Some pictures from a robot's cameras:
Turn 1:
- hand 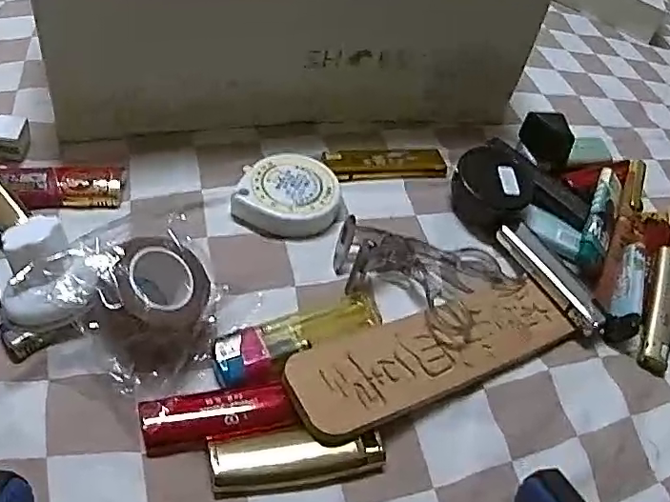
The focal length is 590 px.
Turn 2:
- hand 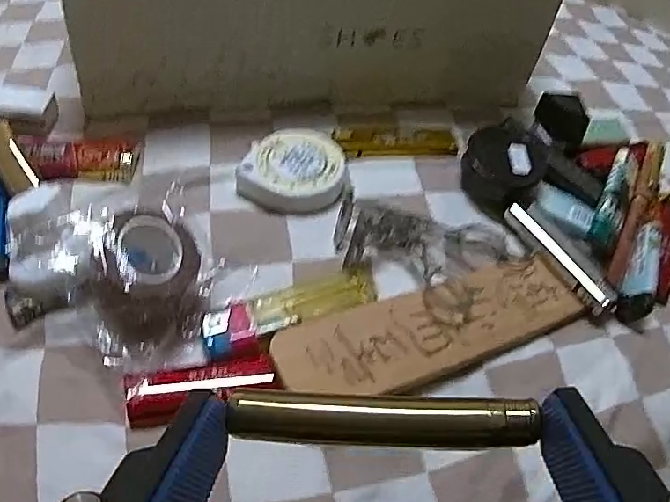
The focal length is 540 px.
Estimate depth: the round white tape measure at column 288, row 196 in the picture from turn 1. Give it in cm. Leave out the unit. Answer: 30.2
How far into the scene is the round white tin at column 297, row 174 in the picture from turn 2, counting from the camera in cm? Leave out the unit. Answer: 27.8
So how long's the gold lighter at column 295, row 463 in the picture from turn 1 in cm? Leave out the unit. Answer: 7.1
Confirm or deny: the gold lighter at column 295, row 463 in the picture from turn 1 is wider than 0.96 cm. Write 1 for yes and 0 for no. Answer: 1
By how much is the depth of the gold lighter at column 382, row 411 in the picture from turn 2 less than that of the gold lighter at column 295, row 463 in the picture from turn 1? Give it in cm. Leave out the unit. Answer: 11.2
